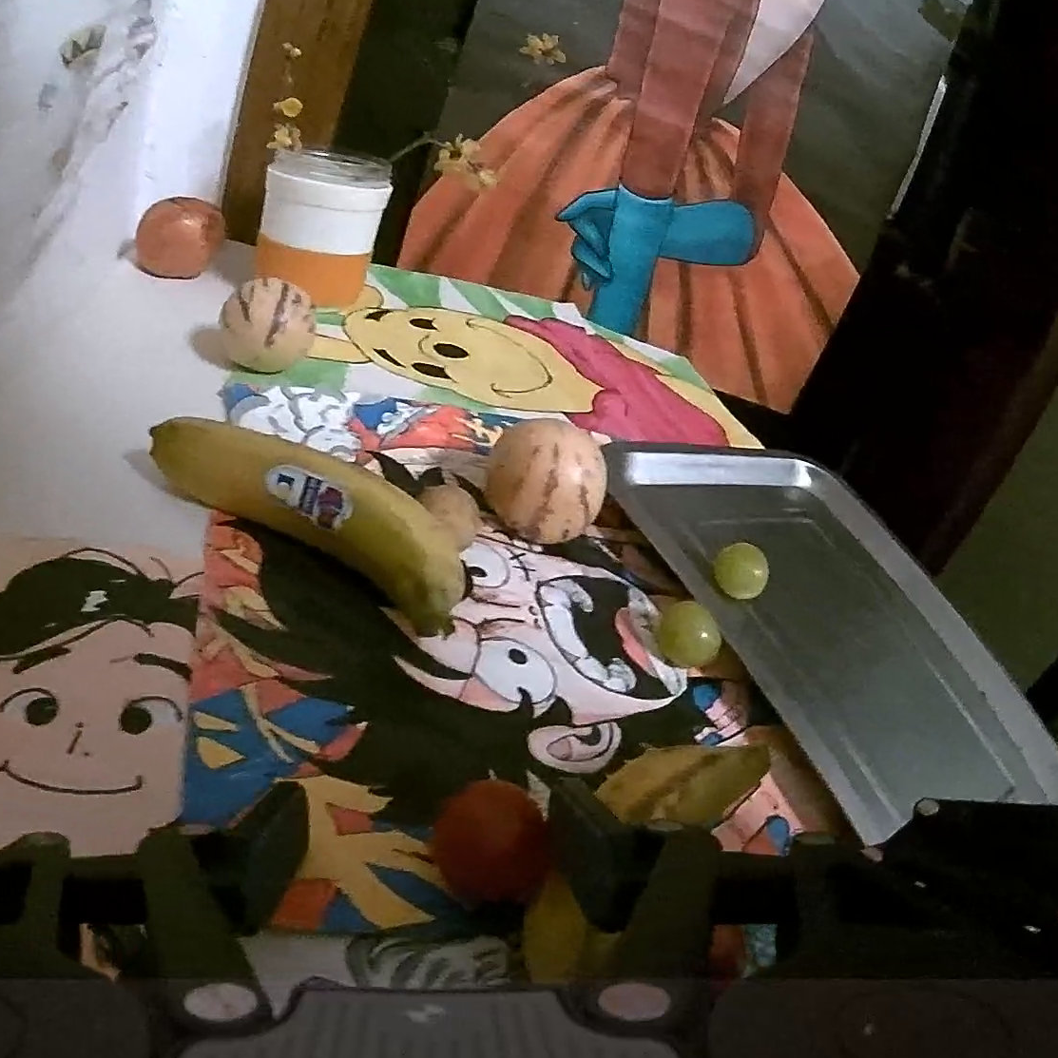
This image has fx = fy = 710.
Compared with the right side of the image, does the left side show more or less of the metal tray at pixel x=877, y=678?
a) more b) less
b
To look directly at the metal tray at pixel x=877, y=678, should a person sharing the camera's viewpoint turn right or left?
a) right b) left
a
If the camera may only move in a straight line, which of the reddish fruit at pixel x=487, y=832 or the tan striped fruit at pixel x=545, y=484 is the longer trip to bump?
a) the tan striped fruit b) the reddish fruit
a
